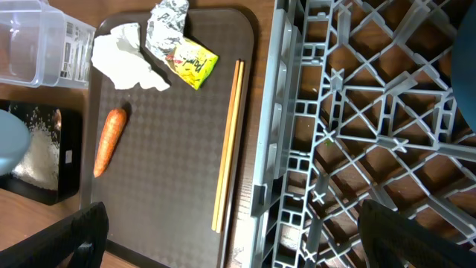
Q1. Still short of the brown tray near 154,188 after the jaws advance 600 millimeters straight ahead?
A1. no

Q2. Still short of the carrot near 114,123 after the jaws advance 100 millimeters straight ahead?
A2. yes

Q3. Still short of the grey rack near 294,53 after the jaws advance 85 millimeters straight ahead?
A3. yes

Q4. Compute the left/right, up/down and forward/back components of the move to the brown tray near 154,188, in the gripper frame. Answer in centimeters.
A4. left by 13.3 centimeters; down by 17.2 centimeters; forward by 24.3 centimeters

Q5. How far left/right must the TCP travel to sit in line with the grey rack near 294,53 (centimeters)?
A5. right by 6.2 centimeters

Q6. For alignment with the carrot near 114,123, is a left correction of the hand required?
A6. yes

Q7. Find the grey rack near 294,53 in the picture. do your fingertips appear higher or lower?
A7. lower

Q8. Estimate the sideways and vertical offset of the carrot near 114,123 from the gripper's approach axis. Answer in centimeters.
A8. left by 19.7 centimeters; down by 7.7 centimeters

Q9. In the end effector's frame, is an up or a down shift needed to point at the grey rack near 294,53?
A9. up

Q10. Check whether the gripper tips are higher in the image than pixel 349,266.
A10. yes

